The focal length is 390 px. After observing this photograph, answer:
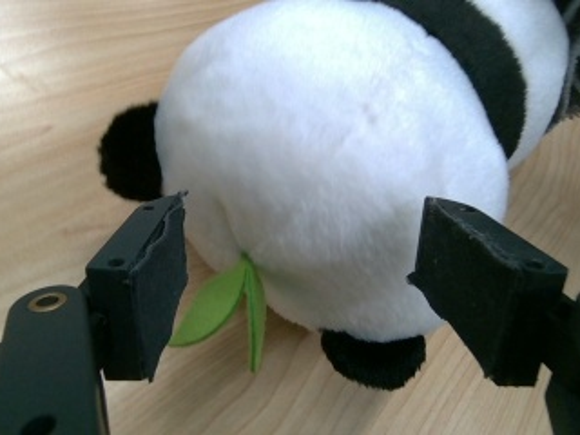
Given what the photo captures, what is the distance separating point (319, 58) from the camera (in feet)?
0.40

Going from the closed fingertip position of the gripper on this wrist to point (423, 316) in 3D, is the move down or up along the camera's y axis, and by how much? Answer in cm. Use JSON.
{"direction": "down", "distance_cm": 2.5}

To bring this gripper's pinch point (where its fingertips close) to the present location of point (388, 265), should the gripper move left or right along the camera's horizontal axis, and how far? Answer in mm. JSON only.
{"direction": "right", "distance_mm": 28}

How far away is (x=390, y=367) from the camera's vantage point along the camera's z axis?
5.33 inches

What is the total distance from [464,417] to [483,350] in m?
0.13

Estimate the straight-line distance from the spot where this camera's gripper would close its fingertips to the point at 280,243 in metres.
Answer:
0.008

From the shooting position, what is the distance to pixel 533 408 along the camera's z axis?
20.5 centimetres

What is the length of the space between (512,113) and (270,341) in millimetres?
139

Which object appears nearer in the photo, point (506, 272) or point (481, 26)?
point (506, 272)

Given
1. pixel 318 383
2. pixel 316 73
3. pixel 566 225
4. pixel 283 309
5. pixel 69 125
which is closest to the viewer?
pixel 316 73

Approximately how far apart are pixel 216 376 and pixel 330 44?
128 mm

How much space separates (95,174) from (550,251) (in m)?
0.29

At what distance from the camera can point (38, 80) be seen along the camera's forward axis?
0.660ft

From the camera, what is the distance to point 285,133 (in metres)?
0.12

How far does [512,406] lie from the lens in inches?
7.88

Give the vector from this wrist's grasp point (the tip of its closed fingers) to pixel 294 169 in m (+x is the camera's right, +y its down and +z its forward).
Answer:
(0.000, -0.021, 0.001)

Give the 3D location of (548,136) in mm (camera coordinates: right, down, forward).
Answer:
(241, -76, 383)

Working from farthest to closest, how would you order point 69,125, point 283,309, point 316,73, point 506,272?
point 69,125
point 283,309
point 316,73
point 506,272

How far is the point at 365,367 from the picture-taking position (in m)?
0.13

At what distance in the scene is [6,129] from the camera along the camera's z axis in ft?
0.58

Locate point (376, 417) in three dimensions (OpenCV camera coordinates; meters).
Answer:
(0.037, 0.086, 0.171)

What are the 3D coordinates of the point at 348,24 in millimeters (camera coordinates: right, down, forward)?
(19, -62, 128)

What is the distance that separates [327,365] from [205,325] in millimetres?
77

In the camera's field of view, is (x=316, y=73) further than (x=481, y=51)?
No

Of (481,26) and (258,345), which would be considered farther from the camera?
(481,26)

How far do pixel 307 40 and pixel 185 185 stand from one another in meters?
0.06

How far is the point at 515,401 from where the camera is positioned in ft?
0.67
